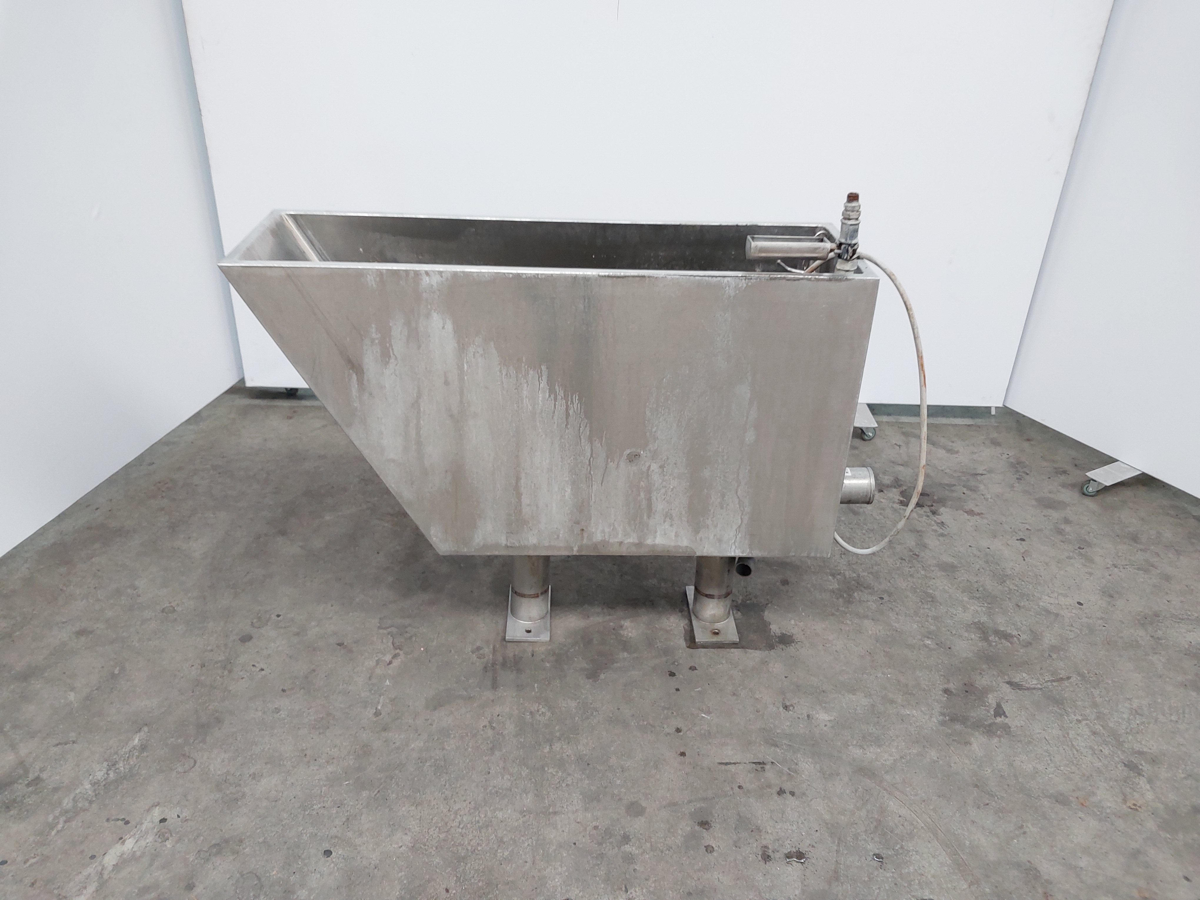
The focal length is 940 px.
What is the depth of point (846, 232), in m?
1.668
